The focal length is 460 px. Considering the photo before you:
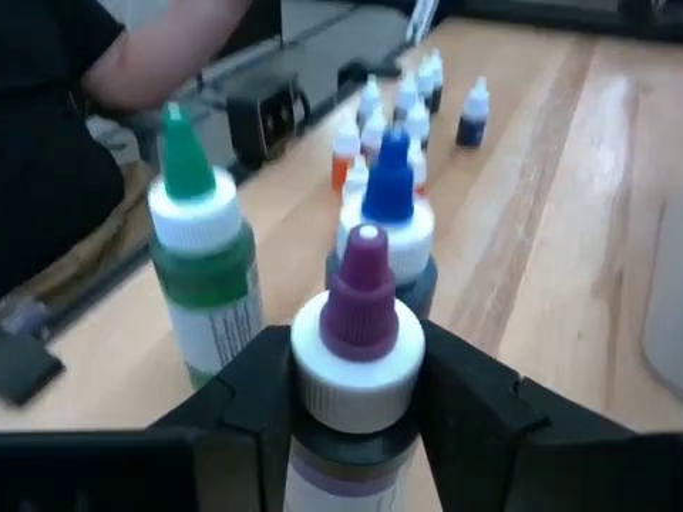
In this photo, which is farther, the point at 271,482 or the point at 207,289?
the point at 207,289

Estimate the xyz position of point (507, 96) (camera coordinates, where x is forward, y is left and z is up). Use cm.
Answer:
(43.9, -15.2, 14.8)

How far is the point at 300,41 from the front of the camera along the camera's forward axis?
3.013 metres

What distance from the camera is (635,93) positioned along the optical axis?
0.448 m

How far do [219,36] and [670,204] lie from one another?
0.610 meters

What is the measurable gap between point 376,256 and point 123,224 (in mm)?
597

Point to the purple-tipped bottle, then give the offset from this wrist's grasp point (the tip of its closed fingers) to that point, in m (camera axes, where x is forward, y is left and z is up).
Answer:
[356,342], offset (-0.026, 0.000, 0.004)

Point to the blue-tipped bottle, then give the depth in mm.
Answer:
(389, 214), 127 mm

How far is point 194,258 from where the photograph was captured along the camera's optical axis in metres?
0.139

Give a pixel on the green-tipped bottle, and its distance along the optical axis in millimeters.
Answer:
[199, 243], 138 millimeters

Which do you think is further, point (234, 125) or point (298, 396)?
point (234, 125)

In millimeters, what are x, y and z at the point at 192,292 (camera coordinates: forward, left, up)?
(146, 48, -12)

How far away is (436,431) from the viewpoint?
0.291 feet

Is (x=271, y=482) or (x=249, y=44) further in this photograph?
(x=249, y=44)

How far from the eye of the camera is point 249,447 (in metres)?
0.059

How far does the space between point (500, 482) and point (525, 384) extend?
0.051 ft

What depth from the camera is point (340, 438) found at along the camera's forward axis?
89 millimetres

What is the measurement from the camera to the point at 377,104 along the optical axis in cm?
34.2

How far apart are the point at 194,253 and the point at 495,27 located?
593mm

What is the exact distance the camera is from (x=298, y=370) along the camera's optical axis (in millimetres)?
88
